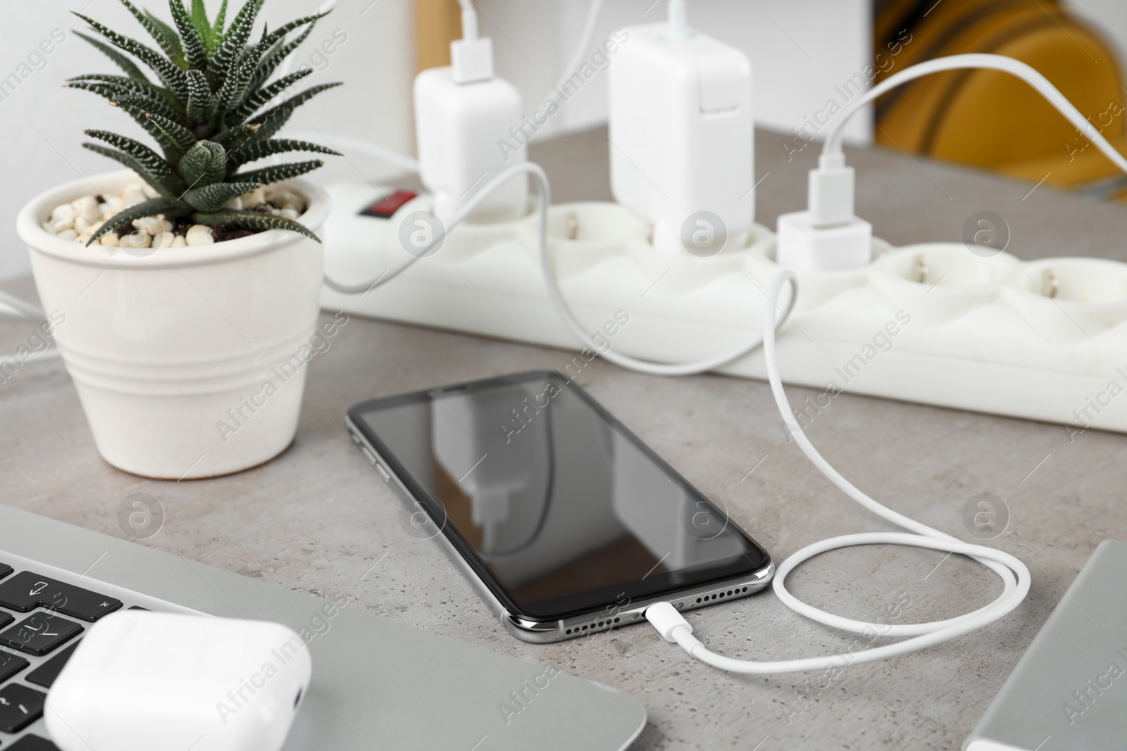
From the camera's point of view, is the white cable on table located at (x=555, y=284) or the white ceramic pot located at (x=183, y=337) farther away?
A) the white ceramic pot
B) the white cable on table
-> B
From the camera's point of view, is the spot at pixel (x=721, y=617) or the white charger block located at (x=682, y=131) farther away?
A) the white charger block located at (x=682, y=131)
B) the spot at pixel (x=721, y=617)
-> A
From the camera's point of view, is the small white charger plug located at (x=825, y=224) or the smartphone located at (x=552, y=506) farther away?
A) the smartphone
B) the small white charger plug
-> B
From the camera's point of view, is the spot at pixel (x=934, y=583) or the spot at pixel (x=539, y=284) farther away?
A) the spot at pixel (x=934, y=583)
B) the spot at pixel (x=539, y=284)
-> B
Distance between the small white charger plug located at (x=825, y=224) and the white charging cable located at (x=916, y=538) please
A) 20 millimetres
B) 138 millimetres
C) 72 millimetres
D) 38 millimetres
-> B
